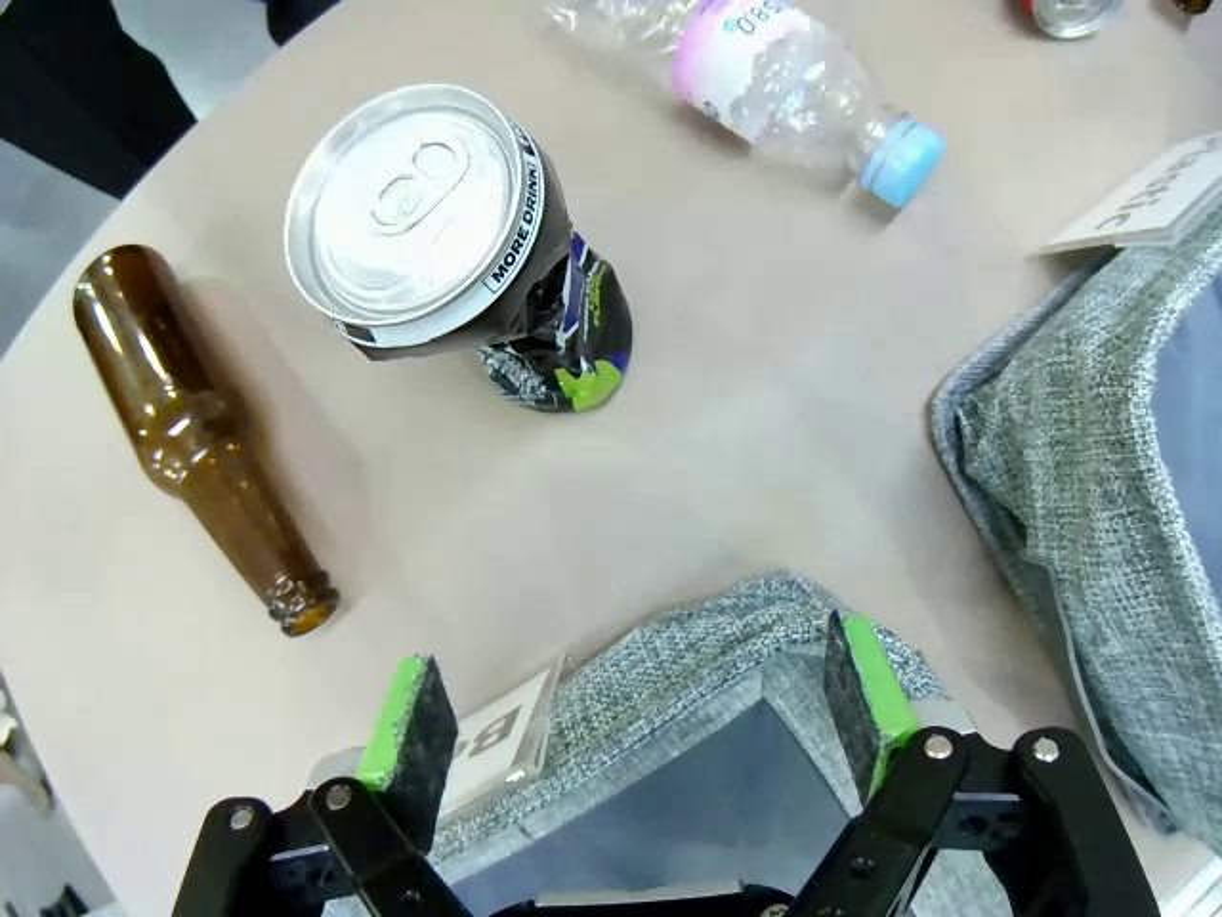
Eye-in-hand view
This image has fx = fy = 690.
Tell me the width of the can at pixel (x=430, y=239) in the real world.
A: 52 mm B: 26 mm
A: 52 mm
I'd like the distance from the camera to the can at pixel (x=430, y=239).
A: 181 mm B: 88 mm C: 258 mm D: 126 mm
D: 126 mm
